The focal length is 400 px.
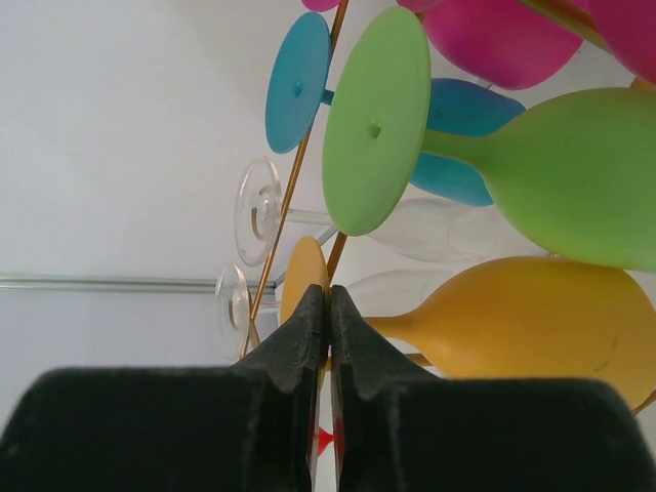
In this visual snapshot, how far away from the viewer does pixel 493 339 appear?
160mm

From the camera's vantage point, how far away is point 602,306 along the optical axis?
15.9 cm

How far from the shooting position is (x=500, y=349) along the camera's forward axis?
15.9 centimetres

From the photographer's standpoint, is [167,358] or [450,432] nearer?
[450,432]

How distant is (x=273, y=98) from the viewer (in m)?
0.236

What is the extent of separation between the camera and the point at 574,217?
0.155m

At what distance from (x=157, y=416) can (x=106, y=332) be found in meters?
1.037

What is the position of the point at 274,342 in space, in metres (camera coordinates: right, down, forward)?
(-0.013, 0.022, 0.091)

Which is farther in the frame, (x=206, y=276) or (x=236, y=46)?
(x=206, y=276)

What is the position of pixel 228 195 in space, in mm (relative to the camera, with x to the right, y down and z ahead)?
(-183, -89, 709)

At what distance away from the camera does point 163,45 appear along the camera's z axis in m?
0.431

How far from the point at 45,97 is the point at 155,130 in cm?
12.4

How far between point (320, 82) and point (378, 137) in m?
0.072

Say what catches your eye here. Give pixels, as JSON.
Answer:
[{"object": "yellow wine glass", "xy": [532, 319]}]

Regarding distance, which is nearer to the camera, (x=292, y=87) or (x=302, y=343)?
(x=302, y=343)

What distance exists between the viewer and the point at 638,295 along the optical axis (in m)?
0.161

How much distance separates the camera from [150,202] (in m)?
0.691

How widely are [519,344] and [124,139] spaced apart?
1.841ft
